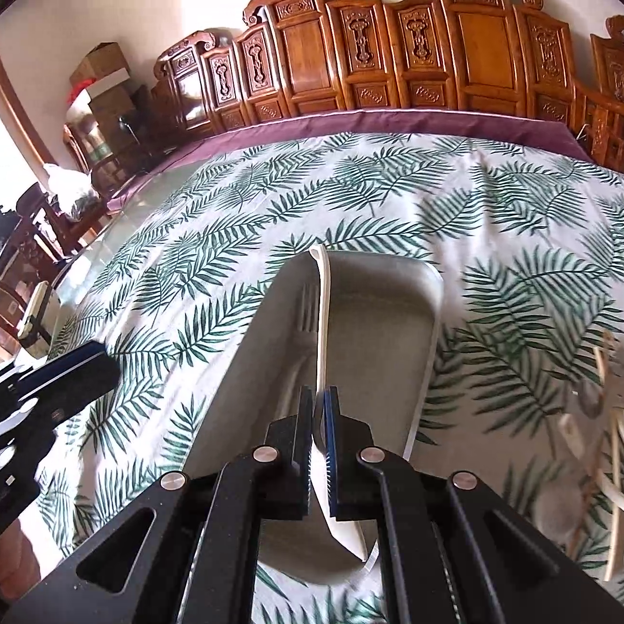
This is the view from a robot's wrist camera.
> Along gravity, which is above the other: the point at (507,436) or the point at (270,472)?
The point at (270,472)
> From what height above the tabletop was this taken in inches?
8 in
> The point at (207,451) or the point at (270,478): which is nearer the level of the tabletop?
The point at (207,451)
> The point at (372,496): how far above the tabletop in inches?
5 in
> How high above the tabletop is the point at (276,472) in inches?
5 in
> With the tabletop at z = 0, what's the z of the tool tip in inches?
3 in
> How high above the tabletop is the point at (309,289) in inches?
1 in
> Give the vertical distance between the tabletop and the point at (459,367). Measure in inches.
0 in
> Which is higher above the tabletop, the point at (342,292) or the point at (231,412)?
The point at (231,412)
